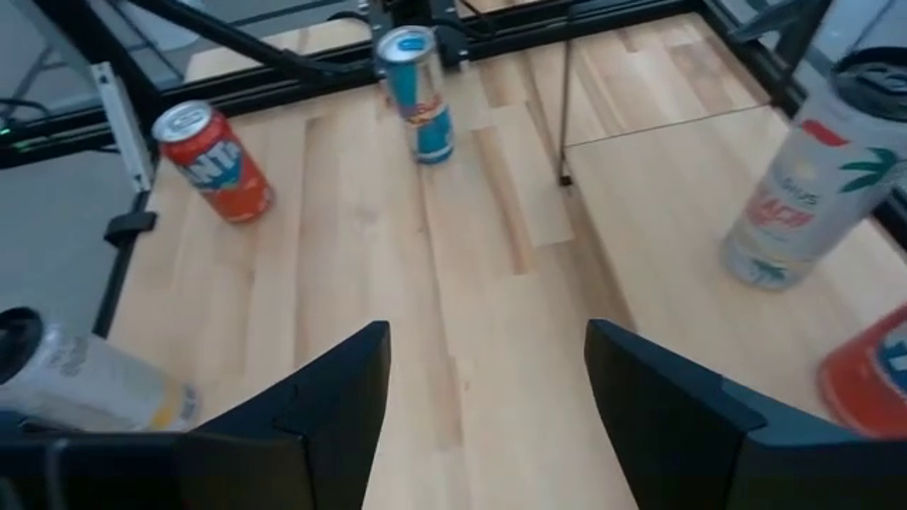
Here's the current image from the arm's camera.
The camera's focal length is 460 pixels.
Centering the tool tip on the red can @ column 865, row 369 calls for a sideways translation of 21.3 cm right.
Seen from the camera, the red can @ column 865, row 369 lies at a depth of 24.6 cm.
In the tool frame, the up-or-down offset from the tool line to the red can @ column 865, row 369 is 8.7 cm down.
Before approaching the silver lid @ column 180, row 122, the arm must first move 26.3 cm left and 2.5 cm up.
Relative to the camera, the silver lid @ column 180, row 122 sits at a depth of 42.3 cm.
